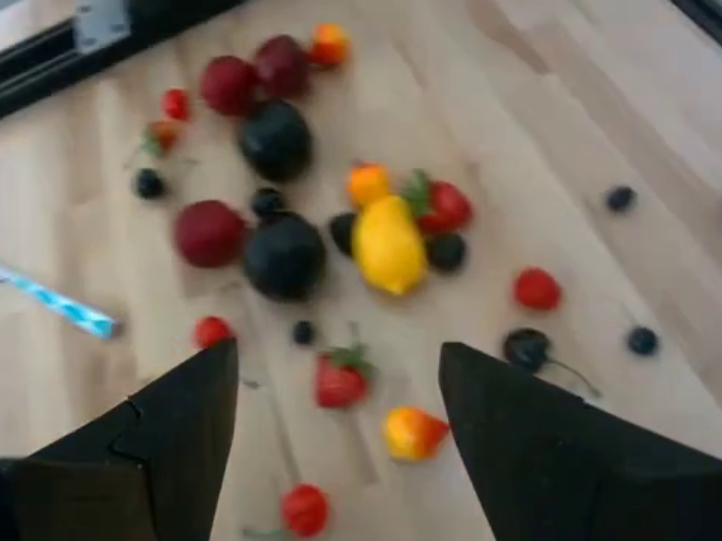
- If you rotated this photo by 180 degrees, would the yellow lemon located at 390,245 be the higher of the two, compared with the strawberry located at 340,374?
a) yes
b) no
- b)
- Would packing the yellow lemon located at 390,245 away shrink the tally of items right of the gripper in the camera's view?
a) yes
b) no
- a)
- Reading the image from its top edge downward, does the strawberry located at 340,374 come before the yellow lemon located at 390,245?
a) yes
b) no
- b)
